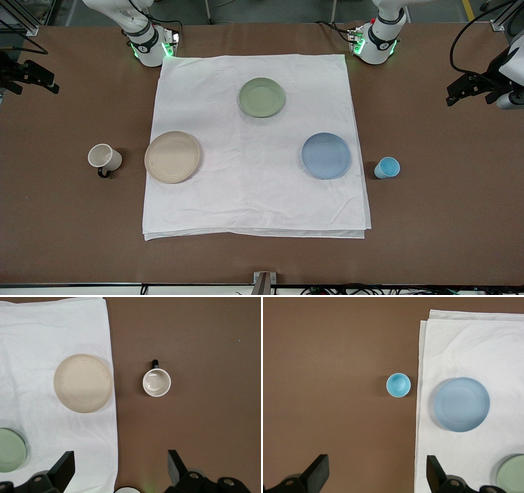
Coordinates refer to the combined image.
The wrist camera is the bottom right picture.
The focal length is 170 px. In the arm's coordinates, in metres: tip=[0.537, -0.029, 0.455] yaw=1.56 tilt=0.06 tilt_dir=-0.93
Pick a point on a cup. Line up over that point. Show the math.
Cup: at (398, 384)
Going straight down, the gripper lands at: (390, 403)
Offset right in the image ≈ 0.028 m
Offset up in the image ≈ 0.069 m
Image right, in the arm's axes = (cos(yaw), sin(yaw)) = (cos(1.56), sin(1.56)) = (0.011, 1.000)
Image up, in the arm's axes = (-sin(yaw), cos(yaw)) = (-1.000, 0.011)
Move = offset right × image right + offset up × image up = 0.028 × (0.011, 1.000) + 0.069 × (-1.000, 0.011) = (-0.069, 0.029) m
New position = tip + move = (0.537, -0.029) + (-0.069, 0.029) = (0.468, 0.000) m
Length of the move = √((-0.069)² + 0.029²) = 0.075 m
Lined up to begin with (within 0.02 m)? 0.075 ≥ 0.02, so no
